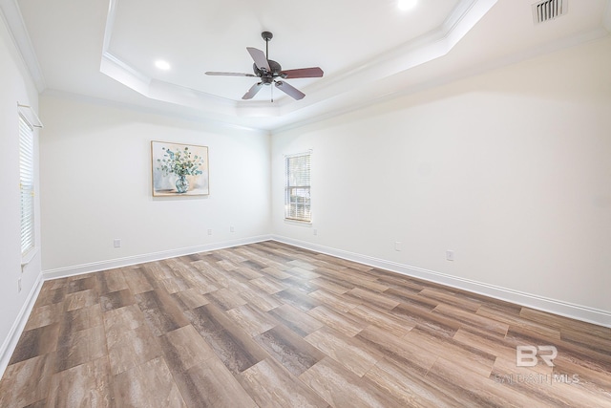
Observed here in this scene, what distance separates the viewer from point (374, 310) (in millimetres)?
2600

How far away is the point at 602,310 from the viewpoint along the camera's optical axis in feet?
7.50

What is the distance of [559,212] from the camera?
2490 millimetres

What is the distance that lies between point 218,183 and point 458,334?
15.3ft

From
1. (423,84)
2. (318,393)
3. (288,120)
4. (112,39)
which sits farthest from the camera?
(288,120)

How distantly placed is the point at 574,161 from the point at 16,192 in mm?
5314

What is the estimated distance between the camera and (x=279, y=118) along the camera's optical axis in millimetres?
4965

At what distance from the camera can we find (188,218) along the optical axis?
481 centimetres

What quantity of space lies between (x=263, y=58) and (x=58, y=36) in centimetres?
189

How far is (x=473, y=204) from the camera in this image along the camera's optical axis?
9.91ft

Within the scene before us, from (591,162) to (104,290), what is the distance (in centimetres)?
545

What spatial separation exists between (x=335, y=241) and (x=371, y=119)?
7.30 ft

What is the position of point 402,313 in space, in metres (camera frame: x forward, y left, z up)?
(2.53, -0.99, -1.12)

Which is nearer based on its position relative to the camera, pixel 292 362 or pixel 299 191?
pixel 292 362

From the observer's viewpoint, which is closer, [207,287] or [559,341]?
[559,341]

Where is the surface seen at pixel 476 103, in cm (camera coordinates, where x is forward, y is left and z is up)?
(296, -204, 119)

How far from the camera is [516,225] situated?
8.97 ft

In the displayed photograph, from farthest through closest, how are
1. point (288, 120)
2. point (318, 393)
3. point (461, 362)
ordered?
point (288, 120), point (461, 362), point (318, 393)

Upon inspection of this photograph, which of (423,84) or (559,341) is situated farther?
(423,84)

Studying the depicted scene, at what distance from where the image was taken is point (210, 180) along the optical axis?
5070 millimetres

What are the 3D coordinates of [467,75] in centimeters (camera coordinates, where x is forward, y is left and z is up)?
(300, -196, 156)

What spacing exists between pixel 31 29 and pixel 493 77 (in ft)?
15.1

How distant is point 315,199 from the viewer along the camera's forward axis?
5043 millimetres
